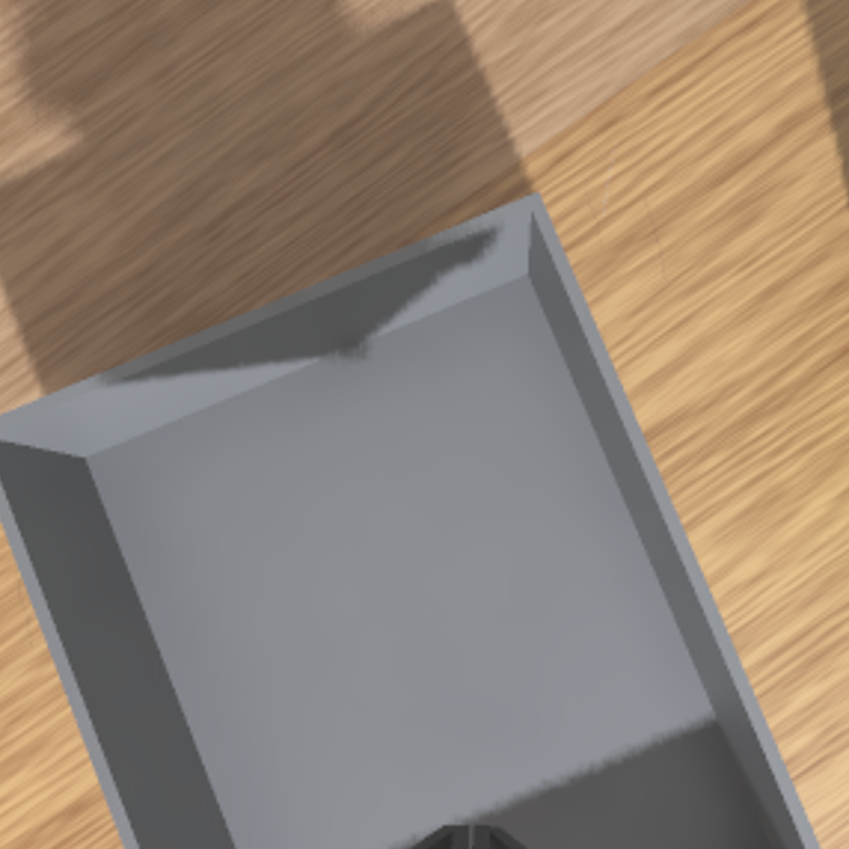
1. How much should the hand move in the plane perpendicular to the gripper's axis to point right at the bin near (x=414, y=627)?
Left by 16 millimetres / up by 5 millimetres
2. Robot, how far forward along the gripper's pointing direction is the bin near (x=414, y=627) from your fingertips?
84 millimetres
3. lateral/vertical alignment correction for the spot at pixel (x=69, y=693)
Left by 84 millimetres / up by 9 millimetres
4. For alignment with the spot at pixel (x=589, y=25), what lateral step should the arm take?
Right by 30 millimetres
